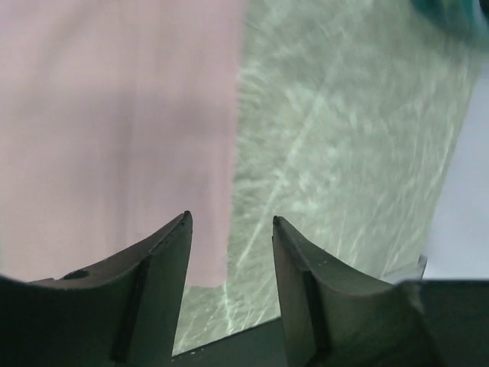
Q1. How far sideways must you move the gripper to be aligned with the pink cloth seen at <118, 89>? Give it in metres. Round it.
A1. left by 0.09 metres

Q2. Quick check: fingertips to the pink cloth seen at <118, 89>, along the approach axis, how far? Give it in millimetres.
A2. about 122 millimetres

